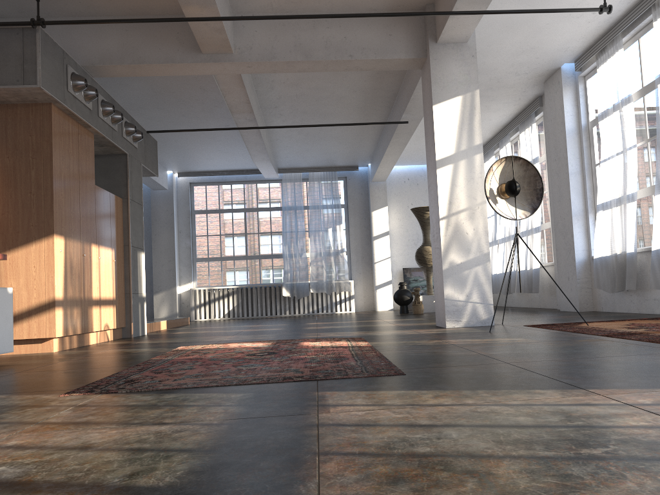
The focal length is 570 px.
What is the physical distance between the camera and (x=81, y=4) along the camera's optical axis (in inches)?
261

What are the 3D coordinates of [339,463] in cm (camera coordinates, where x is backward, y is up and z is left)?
(-150, -53, 4)

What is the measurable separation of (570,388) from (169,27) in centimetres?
649

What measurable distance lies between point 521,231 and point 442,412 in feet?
33.6

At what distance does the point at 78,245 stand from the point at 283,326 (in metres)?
3.54

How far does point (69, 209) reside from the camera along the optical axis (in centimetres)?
656

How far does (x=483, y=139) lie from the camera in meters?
13.5

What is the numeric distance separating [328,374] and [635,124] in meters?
6.44

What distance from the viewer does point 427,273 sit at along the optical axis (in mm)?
12642

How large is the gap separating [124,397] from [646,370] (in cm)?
255

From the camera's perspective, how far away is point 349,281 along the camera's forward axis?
15621 mm

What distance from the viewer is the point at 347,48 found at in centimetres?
708

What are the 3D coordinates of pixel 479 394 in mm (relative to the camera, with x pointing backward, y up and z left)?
(-2364, -558, -520)

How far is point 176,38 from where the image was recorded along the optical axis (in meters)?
6.95

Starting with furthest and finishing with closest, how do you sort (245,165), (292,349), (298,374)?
(245,165) > (292,349) > (298,374)

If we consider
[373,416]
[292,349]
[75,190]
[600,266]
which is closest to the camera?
[373,416]

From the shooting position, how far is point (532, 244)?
1118cm

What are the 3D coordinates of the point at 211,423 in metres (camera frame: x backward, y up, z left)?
(-2.07, -0.59, 0.52)

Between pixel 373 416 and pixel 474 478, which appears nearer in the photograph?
pixel 474 478

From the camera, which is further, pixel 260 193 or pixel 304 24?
pixel 260 193

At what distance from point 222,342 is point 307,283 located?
8506 millimetres

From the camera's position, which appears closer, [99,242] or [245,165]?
[99,242]

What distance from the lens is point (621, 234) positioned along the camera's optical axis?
7.93 meters
